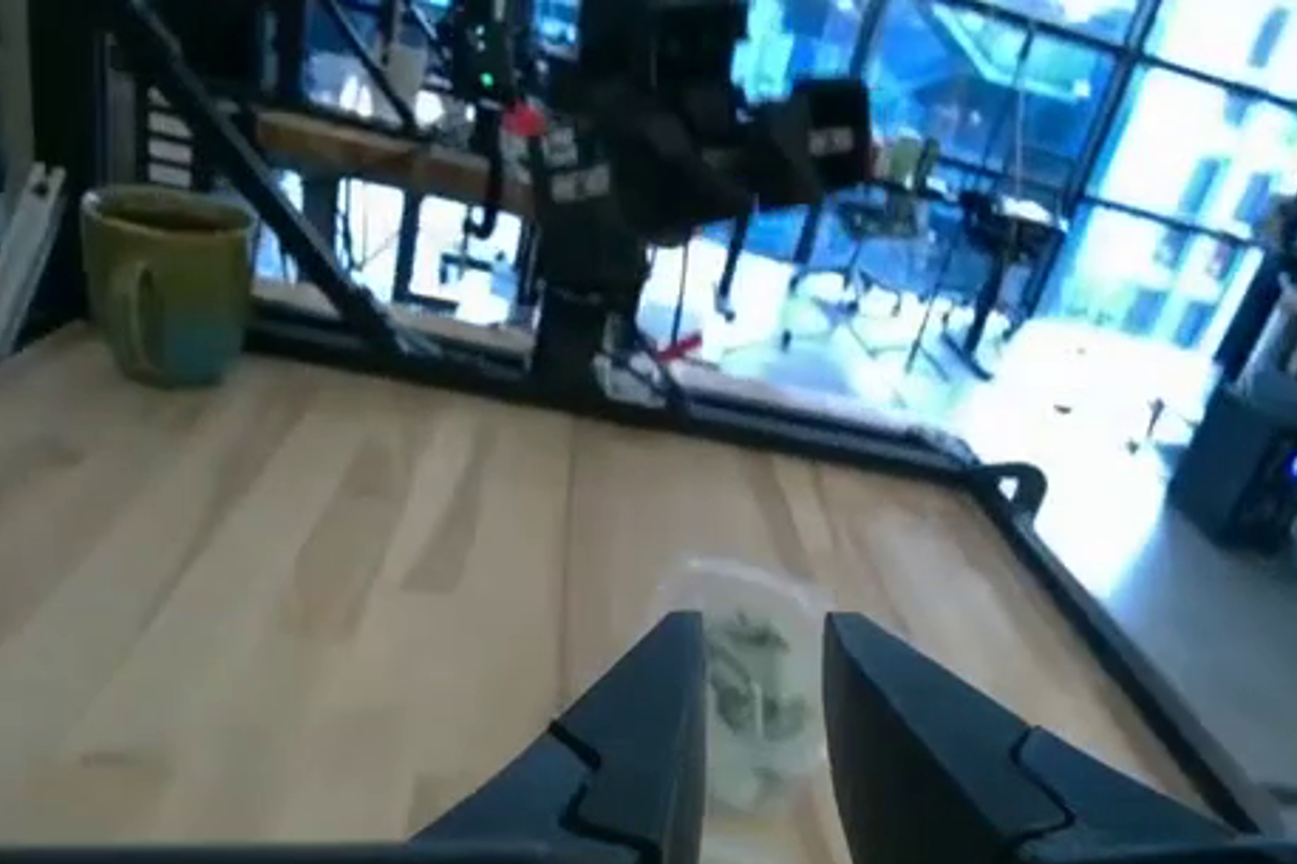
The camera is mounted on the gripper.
In the comparison between the round brown cup @ (179, 273) and the container @ (760, 695), the closer to the camera is the container.
